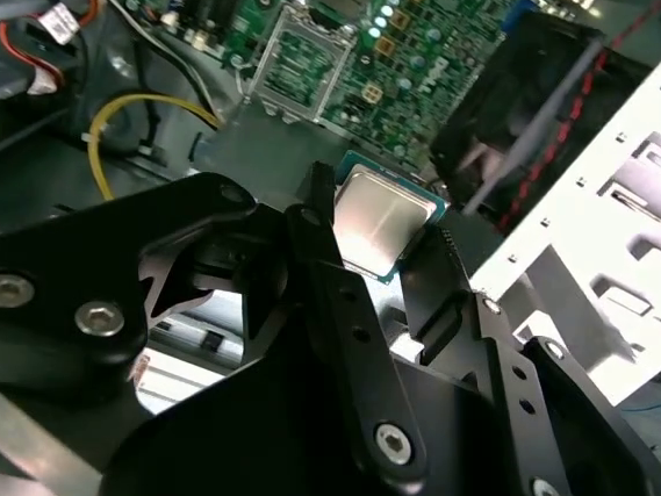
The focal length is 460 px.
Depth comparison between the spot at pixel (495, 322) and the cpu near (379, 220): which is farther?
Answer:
the cpu near (379, 220)
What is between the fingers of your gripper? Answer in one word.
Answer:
CPU
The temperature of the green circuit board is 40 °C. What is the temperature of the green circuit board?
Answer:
The green circuit board is at 40 °C.
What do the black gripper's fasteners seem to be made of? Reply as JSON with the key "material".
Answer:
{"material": "metal"}
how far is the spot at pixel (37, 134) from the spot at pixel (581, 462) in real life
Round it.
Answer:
about 38 centimeters
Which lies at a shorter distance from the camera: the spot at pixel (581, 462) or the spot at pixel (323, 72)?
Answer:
the spot at pixel (581, 462)
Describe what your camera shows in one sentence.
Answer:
A black robotic gripper holds a square processor chip inside an open computer case, with a green circuit board, an empty socket frame and some cables nearby.
